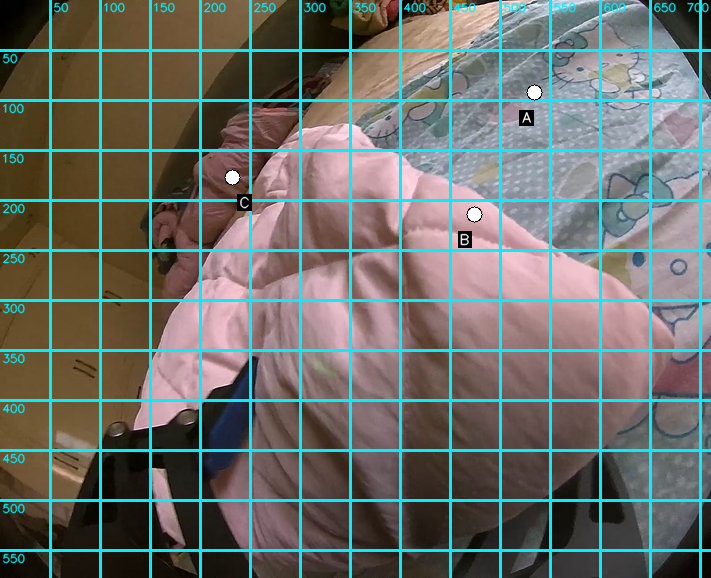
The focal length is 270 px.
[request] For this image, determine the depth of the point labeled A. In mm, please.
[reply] 122 mm
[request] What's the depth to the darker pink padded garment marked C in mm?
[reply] 1027 mm
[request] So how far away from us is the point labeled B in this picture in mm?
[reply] 57 mm
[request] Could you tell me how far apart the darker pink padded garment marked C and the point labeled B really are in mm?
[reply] 1219 mm
